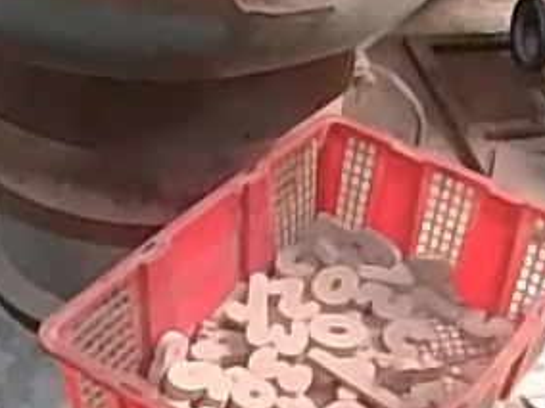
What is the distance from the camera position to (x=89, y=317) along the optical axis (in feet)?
3.445

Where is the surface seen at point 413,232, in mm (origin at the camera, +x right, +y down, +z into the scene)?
(159, 33, 1253)

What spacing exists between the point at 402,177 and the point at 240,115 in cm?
19.6

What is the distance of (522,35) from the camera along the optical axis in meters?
1.948

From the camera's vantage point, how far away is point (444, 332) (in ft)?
4.116

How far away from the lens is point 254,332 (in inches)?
47.00

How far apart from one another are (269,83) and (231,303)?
246 mm

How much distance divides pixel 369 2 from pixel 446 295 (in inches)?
15.28

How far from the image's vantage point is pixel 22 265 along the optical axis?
1.432 meters

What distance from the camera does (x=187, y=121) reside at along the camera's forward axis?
1.200 metres

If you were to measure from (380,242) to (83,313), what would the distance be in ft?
1.293

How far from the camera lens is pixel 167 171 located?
123.8 centimetres

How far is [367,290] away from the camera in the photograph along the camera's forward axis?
1251 mm

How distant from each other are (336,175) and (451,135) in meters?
0.603

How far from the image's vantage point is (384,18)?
1.065m

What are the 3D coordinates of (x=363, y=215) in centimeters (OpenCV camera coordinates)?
(10.7, 1.4, 130.2)

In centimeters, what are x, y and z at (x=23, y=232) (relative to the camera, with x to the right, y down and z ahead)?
(-31.1, 3.6, 138.9)

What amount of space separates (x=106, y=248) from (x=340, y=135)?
0.316 metres
